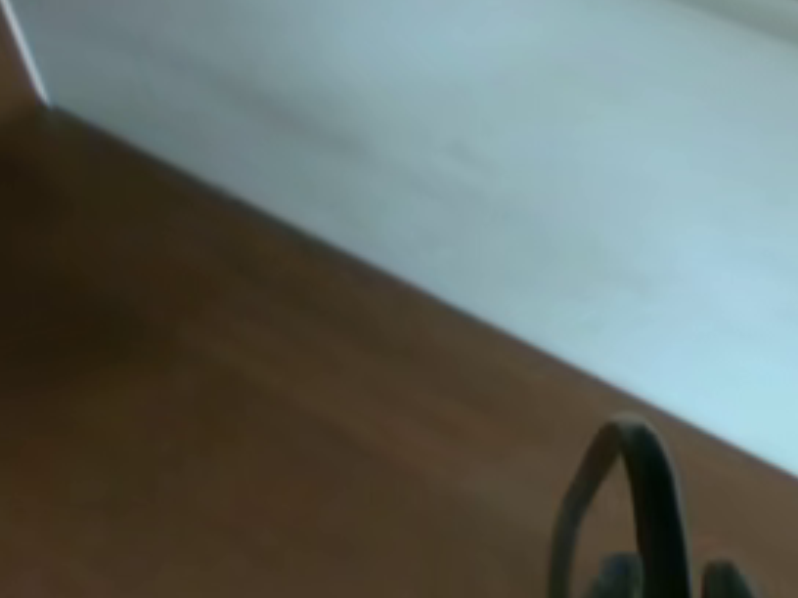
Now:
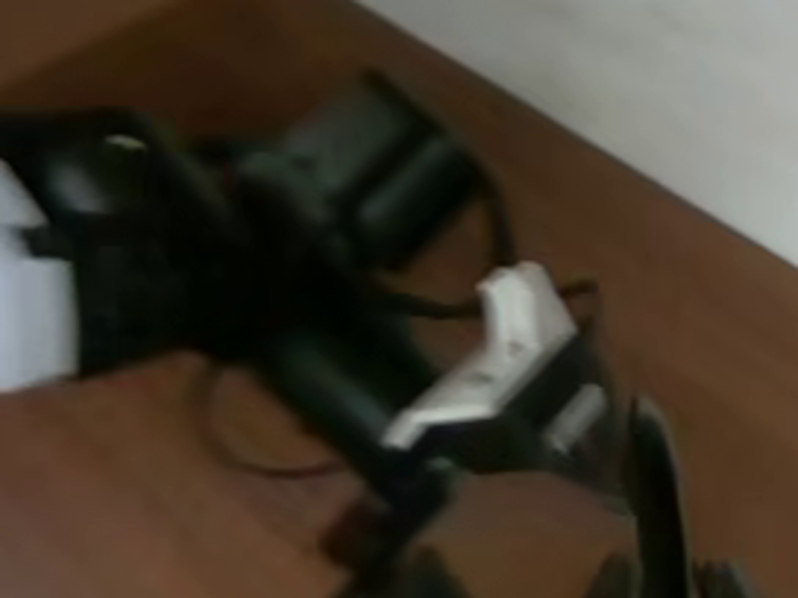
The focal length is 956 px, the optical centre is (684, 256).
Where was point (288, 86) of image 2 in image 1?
[61, 246]
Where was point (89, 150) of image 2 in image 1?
moved
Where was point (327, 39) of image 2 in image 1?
[105, 190]
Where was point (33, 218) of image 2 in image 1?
moved
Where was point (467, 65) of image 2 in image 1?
[266, 208]
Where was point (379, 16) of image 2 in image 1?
[165, 161]
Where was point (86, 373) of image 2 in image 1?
moved
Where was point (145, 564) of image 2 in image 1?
out of view
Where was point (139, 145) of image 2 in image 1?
moved
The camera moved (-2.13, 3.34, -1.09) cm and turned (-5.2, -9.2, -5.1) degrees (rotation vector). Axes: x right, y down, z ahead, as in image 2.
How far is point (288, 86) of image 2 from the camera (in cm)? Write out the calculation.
Match in image 1: (61, 246)
Lens distortion: small
Corrected for the turn = (61, 246) rotated by (5.2, 9.2, 5.1) degrees = (264, 119)
Shift in y = 119 - 86 = 33 px
Pixels from centre = 119 - 256 = -137 px
Depth = (focal length * move down - pixels from centre * move ahead) / shift = (956 * 3.34 - (-137) * (-1.09)) / 33 = (3193.04 - 149.33) / 33 = 3043.71 / 33 = 92.2 cm
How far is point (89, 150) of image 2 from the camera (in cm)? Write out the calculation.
Match in image 1: it moved, so can't triangulate
Depth ≈ 29.9 cm
